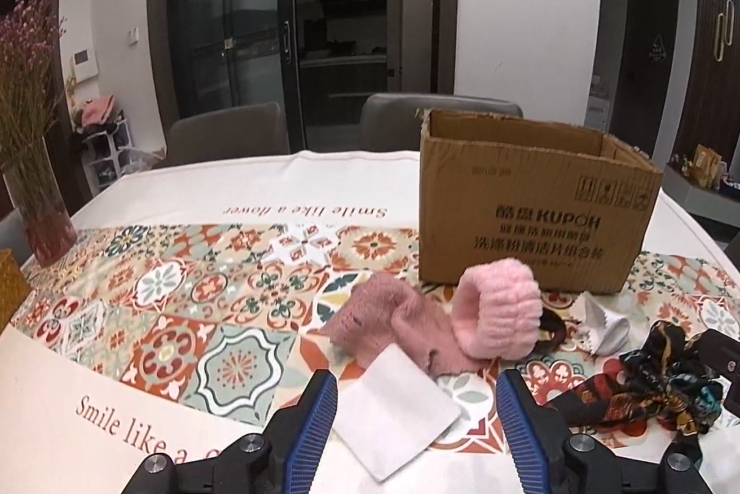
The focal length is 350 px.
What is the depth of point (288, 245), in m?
0.422
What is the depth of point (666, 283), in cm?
37.6
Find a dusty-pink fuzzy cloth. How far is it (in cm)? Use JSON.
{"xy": [384, 313], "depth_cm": 28.6}
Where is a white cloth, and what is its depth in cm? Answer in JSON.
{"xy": [393, 412], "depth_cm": 24.6}
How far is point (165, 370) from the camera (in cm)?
26.5
